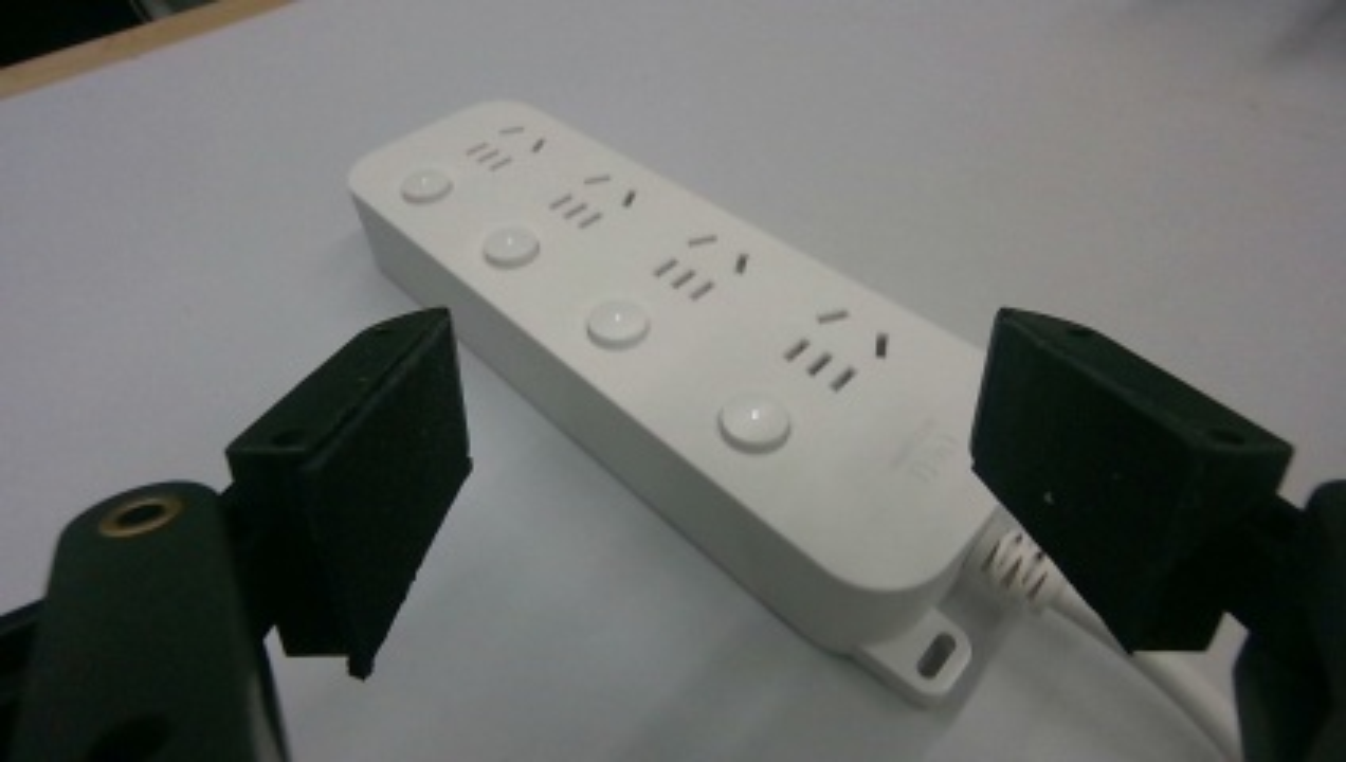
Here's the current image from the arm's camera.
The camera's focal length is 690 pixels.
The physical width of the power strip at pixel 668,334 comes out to 7.5 centimetres.
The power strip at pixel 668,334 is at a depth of 16.2 centimetres.
